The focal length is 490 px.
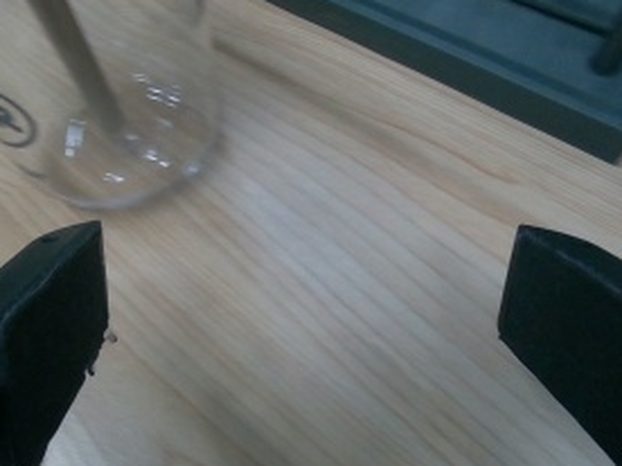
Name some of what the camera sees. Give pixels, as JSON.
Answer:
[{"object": "jar", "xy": [116, 82]}]

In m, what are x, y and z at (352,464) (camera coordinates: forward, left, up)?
(0.118, -0.009, -0.055)

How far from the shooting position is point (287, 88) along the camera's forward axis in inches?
7.42

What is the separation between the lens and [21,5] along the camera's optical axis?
91 mm

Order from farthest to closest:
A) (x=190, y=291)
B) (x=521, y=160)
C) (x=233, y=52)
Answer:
(x=233, y=52), (x=521, y=160), (x=190, y=291)

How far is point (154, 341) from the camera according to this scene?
0.133 metres

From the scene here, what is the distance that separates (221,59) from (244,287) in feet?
0.347

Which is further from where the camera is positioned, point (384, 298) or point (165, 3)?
point (384, 298)

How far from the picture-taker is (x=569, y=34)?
0.175 meters

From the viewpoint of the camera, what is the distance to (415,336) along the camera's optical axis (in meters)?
0.135

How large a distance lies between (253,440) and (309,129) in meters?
0.106

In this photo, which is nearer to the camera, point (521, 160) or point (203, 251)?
point (203, 251)

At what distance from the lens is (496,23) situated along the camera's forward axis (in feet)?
0.599

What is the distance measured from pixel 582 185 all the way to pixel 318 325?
0.096m

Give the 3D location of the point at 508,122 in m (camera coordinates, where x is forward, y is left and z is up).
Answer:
(0.179, -0.068, 0.039)

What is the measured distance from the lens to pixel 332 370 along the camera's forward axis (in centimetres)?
13.0

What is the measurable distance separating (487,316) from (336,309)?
0.133 feet

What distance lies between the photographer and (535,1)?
182 mm
